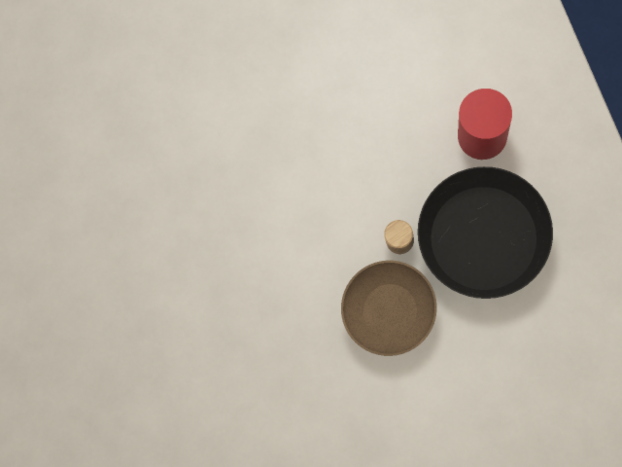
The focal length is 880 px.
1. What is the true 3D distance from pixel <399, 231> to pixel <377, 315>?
about 9.5 centimetres
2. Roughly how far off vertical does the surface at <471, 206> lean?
about 90 degrees
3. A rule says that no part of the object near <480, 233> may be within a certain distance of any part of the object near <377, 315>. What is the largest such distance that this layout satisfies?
about 0.9 centimetres
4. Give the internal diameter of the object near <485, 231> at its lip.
about 14.0 centimetres
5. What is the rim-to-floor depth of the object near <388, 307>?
about 2.4 centimetres
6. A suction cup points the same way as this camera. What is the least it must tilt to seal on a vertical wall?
about 75 degrees
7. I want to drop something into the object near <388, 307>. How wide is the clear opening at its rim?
about 9.7 centimetres
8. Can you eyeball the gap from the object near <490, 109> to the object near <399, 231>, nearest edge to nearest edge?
about 10.9 centimetres
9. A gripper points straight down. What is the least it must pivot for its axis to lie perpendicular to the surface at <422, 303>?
about 43 degrees
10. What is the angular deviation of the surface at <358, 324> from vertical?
about 46 degrees
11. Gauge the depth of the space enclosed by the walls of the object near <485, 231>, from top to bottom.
about 3.2 centimetres
